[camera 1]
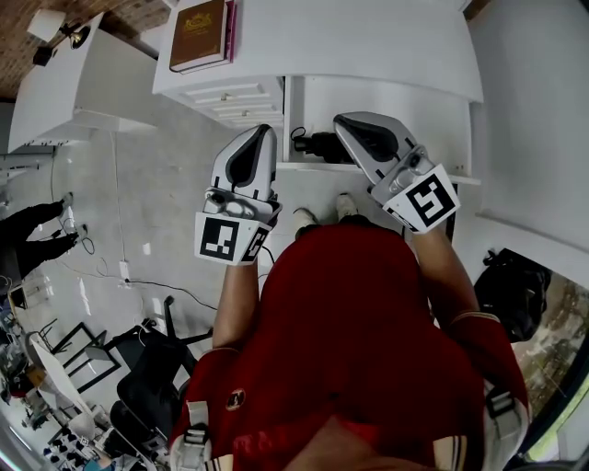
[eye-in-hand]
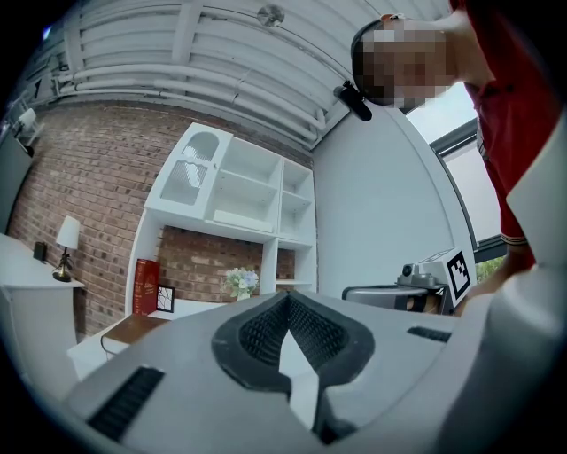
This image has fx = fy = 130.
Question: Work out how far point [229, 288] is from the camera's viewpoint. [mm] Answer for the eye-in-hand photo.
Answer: About 629 mm

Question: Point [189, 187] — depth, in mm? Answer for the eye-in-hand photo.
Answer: About 591 mm

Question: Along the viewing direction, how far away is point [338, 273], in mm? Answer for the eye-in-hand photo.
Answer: About 1047 mm

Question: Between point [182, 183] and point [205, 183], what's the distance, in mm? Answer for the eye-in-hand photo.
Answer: About 122 mm

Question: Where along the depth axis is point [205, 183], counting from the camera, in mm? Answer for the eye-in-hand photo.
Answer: About 627 mm

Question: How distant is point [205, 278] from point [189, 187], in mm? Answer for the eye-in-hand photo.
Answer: About 578 mm

